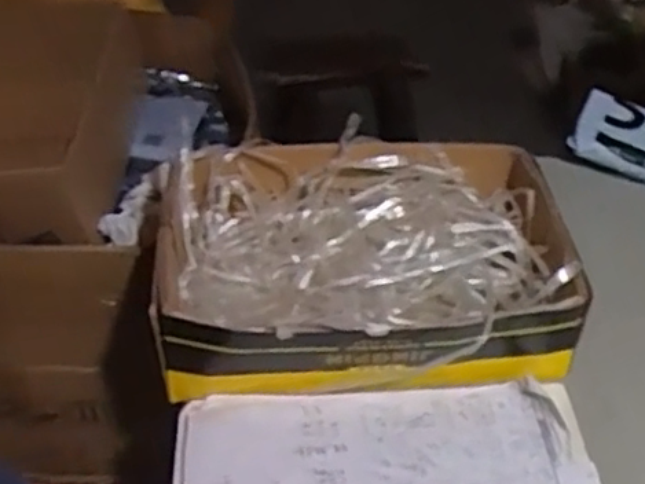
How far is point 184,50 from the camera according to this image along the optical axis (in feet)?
3.920

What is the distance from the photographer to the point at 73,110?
1.144m

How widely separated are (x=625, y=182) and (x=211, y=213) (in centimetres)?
48.2

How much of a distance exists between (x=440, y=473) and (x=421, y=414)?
0.058 meters

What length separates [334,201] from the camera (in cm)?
82.9

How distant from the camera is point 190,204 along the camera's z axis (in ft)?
2.689

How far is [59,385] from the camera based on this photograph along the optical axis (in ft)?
3.108

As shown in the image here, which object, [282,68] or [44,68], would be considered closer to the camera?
[44,68]

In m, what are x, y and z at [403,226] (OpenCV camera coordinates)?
(0.077, -0.015, 0.794)

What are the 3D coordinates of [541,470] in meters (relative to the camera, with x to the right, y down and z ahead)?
(0.173, 0.181, 0.653)

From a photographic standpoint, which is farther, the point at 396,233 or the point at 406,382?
the point at 396,233

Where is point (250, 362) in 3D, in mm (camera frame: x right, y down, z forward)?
(-56, 97, 688)

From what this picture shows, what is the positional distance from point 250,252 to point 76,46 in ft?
1.705

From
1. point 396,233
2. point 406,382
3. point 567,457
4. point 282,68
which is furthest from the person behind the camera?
point 282,68

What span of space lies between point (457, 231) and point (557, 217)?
91mm

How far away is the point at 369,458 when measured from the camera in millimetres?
666

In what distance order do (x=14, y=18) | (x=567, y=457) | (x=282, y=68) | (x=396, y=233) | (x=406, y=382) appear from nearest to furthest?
(x=567, y=457)
(x=406, y=382)
(x=396, y=233)
(x=14, y=18)
(x=282, y=68)

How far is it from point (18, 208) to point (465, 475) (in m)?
0.530

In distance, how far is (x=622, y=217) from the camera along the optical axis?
3.116ft

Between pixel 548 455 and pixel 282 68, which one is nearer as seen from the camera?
pixel 548 455

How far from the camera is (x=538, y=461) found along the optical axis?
0.659m

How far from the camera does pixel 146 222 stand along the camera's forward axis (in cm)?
92.3

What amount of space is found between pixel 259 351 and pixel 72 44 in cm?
65.2
